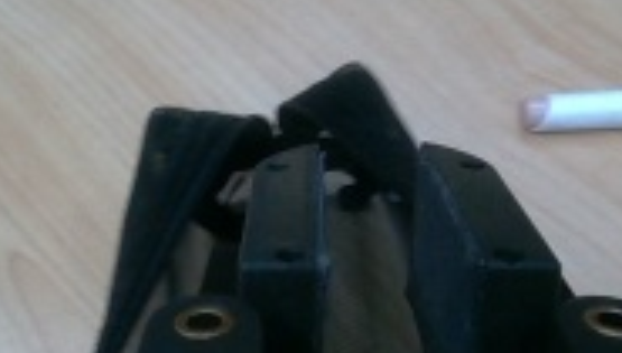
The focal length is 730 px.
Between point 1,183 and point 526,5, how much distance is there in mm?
206

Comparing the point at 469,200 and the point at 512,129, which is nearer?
the point at 469,200

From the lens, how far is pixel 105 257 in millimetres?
240

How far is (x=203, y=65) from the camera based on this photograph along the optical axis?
0.28 m

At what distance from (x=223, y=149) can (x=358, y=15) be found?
12.8 centimetres

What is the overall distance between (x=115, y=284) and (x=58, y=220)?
9.2cm

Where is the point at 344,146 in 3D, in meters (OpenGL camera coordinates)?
(0.008, 0.007, -0.178)

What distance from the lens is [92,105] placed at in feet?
0.90

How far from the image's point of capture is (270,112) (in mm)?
265

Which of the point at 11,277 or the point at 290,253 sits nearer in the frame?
the point at 290,253

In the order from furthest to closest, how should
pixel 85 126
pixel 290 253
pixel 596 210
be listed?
pixel 85 126 > pixel 596 210 > pixel 290 253

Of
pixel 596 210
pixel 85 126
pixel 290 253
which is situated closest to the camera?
pixel 290 253

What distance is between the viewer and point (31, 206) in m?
0.25

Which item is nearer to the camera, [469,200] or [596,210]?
[469,200]

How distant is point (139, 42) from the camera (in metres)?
0.29

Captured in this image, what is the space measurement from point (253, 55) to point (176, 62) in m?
0.03

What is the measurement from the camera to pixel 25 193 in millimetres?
256

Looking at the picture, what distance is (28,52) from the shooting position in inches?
11.44

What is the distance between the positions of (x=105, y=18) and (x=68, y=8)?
1.8cm

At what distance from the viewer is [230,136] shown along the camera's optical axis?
183 mm

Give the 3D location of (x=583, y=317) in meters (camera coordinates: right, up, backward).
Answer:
(0.027, -0.014, -0.072)

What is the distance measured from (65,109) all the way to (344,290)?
0.13 m

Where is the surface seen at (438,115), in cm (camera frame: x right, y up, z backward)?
(4.5, 2.1, -25.9)
